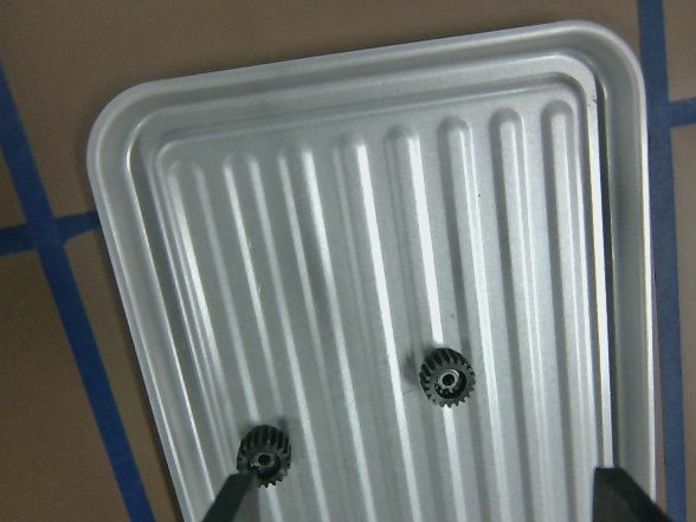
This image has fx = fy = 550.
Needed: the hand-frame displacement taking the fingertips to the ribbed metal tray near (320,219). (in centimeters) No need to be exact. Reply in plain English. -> To get to the ribbed metal tray: 4 cm to the left, 8 cm up and 6 cm forward.
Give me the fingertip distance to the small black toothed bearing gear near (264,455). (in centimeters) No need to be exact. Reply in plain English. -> The small black toothed bearing gear near (264,455) is 9 cm away.
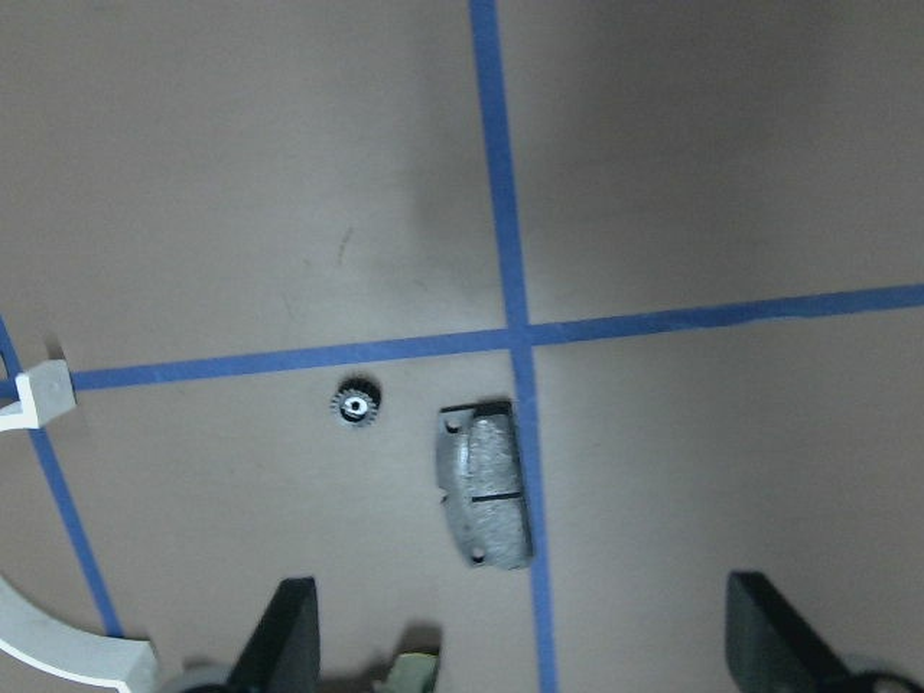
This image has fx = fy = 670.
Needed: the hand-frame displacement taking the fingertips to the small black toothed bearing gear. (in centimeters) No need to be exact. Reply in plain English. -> To get to the small black toothed bearing gear: 7 cm to the left, 2 cm up and 15 cm forward.
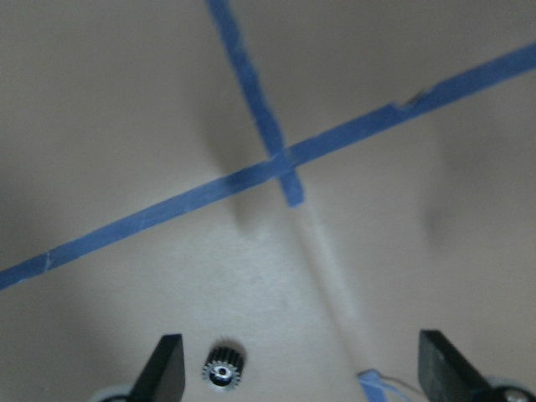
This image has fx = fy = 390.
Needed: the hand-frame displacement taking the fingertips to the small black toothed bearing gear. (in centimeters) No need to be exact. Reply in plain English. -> To get to the small black toothed bearing gear: 4 cm to the left, 4 cm down and 5 cm forward.
